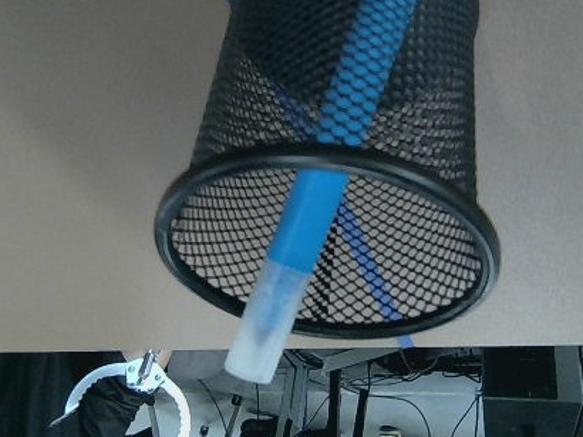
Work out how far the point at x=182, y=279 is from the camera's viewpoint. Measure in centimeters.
19.6
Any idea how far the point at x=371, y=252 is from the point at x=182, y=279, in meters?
0.066
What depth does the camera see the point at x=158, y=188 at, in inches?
13.2
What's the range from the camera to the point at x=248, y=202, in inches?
8.6
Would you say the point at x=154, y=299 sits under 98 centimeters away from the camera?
yes
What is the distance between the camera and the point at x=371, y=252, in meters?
0.223
